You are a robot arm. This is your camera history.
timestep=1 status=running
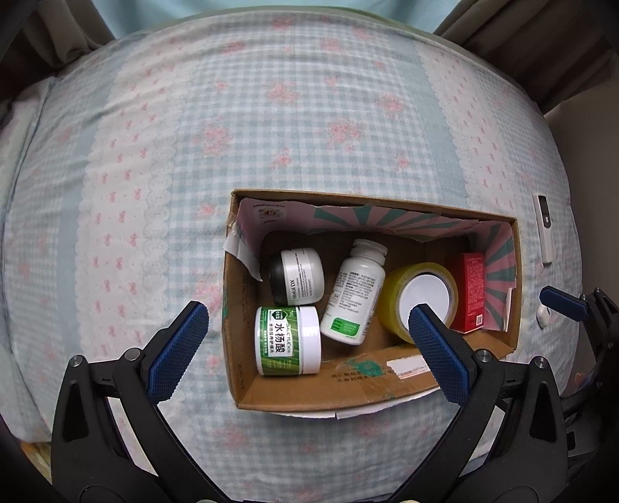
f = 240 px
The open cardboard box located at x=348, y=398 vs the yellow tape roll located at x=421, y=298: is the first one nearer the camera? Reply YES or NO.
YES
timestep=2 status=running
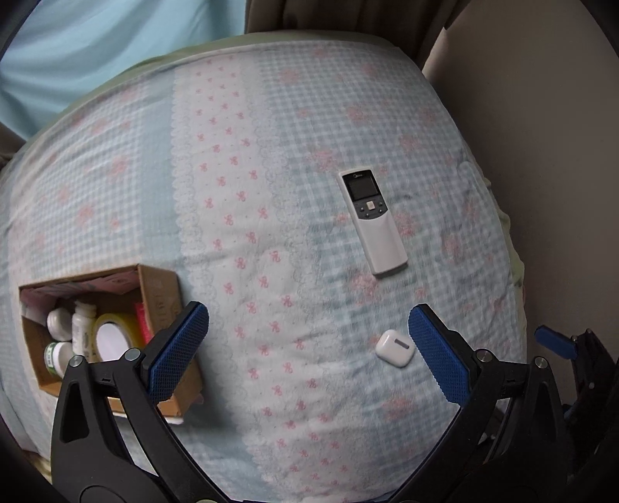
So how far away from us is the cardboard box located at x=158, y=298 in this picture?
21.7 centimetres
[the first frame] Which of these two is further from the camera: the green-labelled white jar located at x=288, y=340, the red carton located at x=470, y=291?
the red carton
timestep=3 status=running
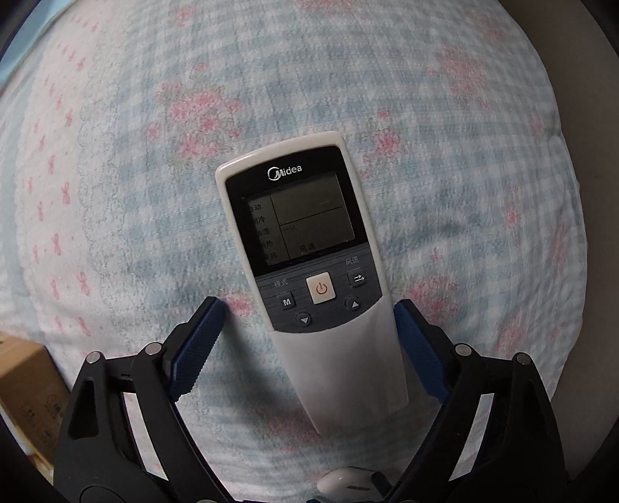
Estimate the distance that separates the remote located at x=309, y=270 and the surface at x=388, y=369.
6.5 centimetres
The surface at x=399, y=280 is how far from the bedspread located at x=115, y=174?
16.0 centimetres
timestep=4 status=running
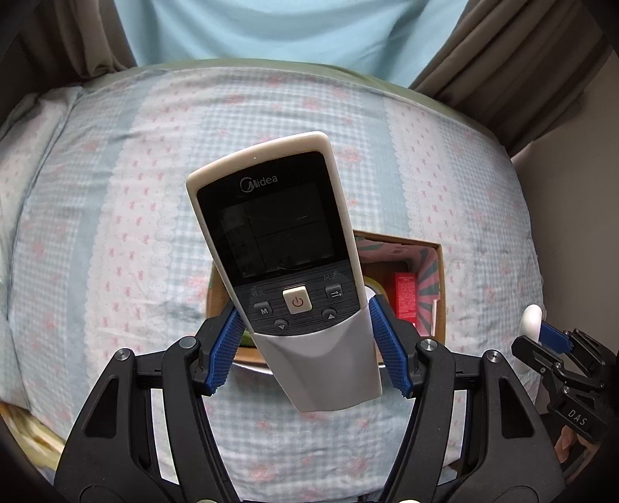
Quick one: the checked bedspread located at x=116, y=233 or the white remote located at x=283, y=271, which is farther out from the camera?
the checked bedspread
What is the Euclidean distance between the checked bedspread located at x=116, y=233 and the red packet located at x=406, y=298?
50.5 centimetres
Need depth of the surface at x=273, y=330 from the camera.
10.0 centimetres
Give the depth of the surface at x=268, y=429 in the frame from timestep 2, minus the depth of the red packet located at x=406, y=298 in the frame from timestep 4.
-9.7 centimetres
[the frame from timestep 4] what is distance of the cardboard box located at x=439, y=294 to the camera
30.3 centimetres
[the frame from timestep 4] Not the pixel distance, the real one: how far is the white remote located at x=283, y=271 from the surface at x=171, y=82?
62.0 centimetres
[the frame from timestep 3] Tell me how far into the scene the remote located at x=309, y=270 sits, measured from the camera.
9.3 centimetres
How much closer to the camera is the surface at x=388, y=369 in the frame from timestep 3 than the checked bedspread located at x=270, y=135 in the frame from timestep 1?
18.2 centimetres
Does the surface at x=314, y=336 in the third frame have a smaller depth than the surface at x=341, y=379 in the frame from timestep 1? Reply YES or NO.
YES
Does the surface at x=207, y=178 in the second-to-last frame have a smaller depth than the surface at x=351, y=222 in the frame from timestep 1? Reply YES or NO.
YES
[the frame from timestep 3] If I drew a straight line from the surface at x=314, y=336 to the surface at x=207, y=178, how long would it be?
8.5 centimetres
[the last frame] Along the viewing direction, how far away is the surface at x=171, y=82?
42.7 centimetres
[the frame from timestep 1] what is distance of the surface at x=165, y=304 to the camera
23.2 centimetres
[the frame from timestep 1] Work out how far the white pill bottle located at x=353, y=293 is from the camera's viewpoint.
22.0 centimetres
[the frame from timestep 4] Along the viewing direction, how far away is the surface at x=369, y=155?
46.9 centimetres
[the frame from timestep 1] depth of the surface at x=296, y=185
27.6 centimetres
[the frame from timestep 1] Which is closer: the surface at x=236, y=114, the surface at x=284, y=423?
the surface at x=284, y=423
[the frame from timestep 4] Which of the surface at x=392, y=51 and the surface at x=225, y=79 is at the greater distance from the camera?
the surface at x=392, y=51
